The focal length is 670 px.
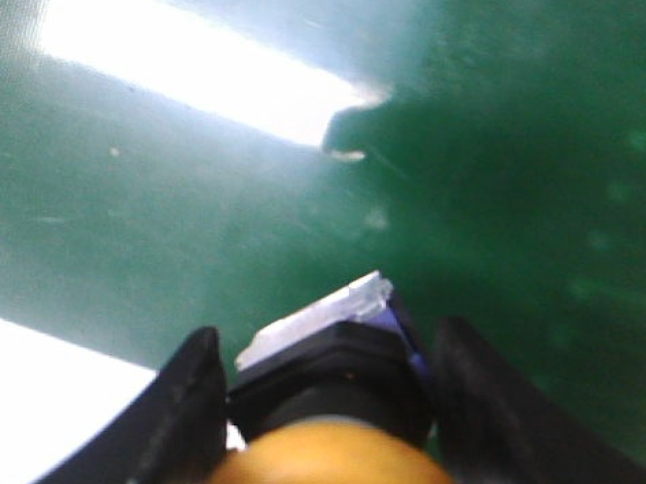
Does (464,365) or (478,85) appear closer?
(464,365)

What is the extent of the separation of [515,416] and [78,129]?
0.16m

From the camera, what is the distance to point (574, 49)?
0.18 meters

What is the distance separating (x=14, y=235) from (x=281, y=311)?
83 mm

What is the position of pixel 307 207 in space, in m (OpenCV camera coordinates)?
(-0.005, -0.010, 0.194)

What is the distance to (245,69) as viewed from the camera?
189mm

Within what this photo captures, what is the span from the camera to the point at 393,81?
0.18m

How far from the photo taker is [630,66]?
17.9 centimetres

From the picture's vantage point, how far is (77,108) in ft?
0.64

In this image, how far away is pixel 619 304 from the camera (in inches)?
7.49

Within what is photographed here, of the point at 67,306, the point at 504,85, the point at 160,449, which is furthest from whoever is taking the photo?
the point at 67,306

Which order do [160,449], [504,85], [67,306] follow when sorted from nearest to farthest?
[160,449]
[504,85]
[67,306]

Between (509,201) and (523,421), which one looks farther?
(509,201)

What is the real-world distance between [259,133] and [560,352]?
106 millimetres

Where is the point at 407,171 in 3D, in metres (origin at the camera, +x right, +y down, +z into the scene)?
(0.024, -0.020, 0.190)

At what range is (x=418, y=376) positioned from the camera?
0.369 feet

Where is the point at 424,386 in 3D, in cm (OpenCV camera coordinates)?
(1.7, 2.4, 11.3)

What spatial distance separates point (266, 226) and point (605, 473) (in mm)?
136

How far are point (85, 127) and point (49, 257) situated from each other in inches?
1.60

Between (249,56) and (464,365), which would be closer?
(464,365)

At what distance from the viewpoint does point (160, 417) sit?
8.6 cm

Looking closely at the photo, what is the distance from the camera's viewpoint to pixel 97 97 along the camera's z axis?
0.19 metres

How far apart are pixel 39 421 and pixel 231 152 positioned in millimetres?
156
